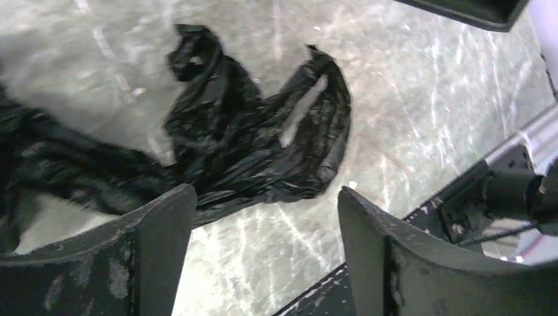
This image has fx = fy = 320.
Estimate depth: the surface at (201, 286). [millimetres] approx. 303 mm
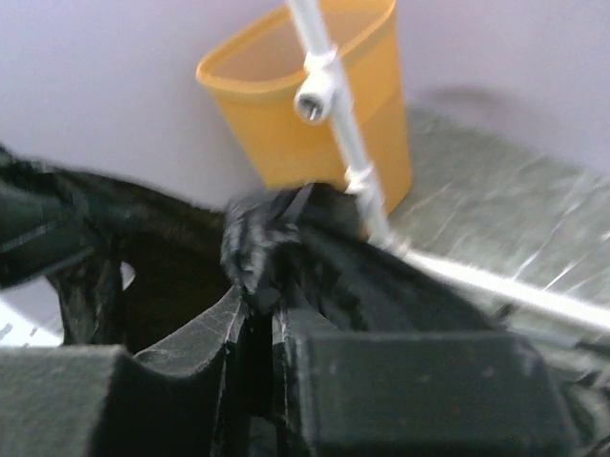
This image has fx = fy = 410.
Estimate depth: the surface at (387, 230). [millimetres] approx. 573 mm
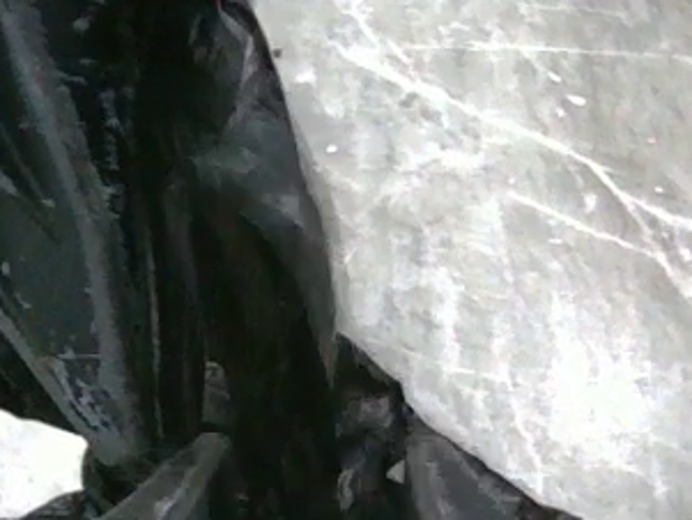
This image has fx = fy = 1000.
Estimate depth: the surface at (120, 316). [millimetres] approx. 118 mm
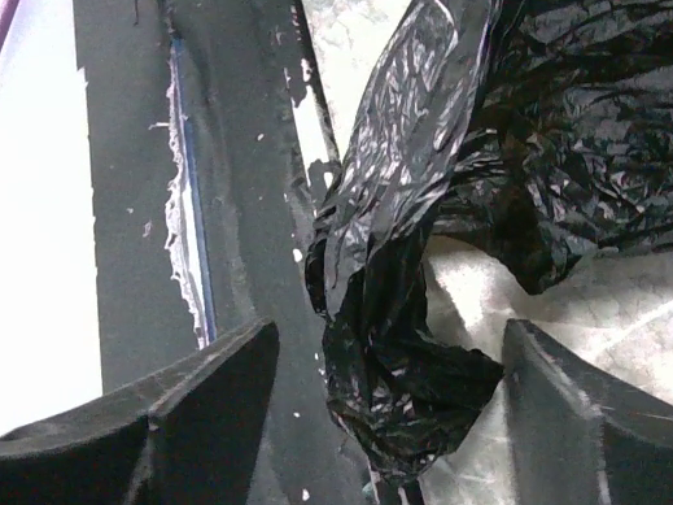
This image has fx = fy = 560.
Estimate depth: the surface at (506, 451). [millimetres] approx. 146 mm
